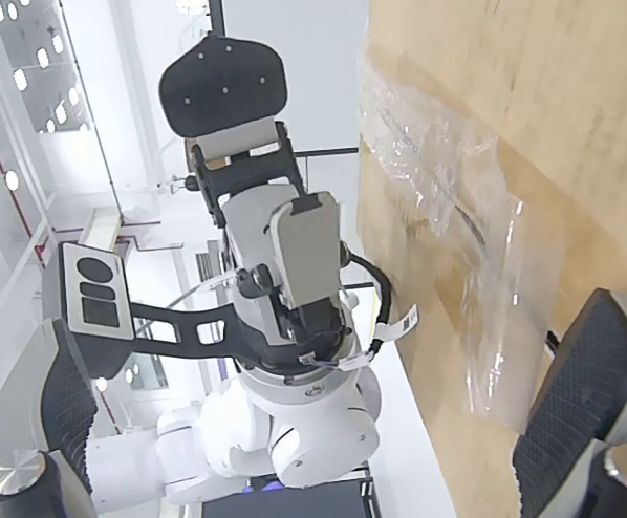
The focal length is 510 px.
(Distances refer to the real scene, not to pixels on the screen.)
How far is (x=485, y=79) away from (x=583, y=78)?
0.159 ft

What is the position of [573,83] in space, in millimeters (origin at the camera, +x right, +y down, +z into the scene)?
(67, -45, 130)

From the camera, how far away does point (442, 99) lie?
8.11 inches

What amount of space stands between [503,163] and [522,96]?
2.3 centimetres

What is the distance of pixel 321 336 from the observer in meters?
0.260

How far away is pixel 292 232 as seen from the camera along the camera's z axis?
0.172m

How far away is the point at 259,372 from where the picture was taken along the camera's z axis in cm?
29.4

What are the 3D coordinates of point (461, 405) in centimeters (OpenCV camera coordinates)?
(6.2, 6.4, 21.5)

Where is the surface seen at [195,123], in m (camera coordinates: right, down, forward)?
(-0.058, -0.063, 0.243)

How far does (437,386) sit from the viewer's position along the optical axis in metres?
0.240

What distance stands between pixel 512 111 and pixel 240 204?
13.6cm

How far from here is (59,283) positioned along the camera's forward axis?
9.61 inches

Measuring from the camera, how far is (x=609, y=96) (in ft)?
0.388

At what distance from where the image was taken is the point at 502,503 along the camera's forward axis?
0.185m

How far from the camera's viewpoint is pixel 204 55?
0.234 metres

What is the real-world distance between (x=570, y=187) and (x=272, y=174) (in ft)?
0.512

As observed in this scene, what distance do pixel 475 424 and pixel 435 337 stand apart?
4.7 centimetres

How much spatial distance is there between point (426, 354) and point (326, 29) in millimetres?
715
